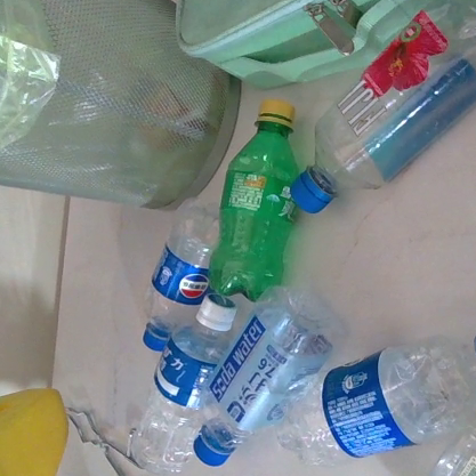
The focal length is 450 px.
### If you counted objects on each side of the photo's vertical midline, which side's count, right or left, would include the red label at pixel 406,61?
right

### If someone wants the gripper to back off from the red label at pixel 406,61, which way, right or left, should they move it in the camera's view?
left

